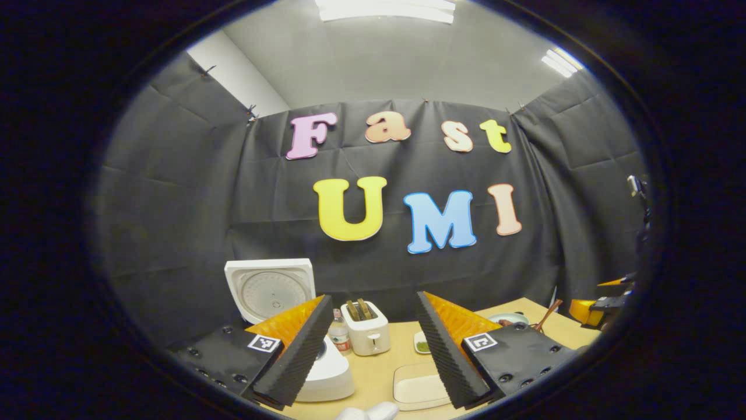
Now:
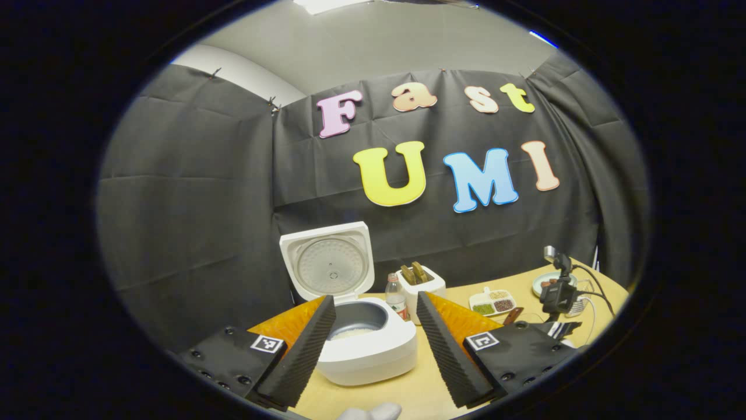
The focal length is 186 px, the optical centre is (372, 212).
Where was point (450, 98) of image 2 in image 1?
[425, 133]
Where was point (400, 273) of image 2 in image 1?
[345, 307]
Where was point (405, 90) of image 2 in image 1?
[381, 119]
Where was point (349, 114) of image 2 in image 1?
[320, 138]
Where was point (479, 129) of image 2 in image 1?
[448, 169]
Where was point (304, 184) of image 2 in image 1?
[262, 205]
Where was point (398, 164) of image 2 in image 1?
[357, 199]
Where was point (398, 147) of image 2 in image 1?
[360, 181]
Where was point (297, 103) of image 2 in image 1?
[274, 117]
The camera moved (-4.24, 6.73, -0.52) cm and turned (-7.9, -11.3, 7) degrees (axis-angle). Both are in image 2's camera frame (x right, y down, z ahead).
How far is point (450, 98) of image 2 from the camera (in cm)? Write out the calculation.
Same point in image 1: (425, 133)
Lens distortion: too large to triangulate
Estimated depth ~ 82.7 cm
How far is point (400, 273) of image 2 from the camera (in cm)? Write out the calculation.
Same point in image 1: (345, 307)
Lens distortion: too large to triangulate
Estimated depth ~ 72.2 cm
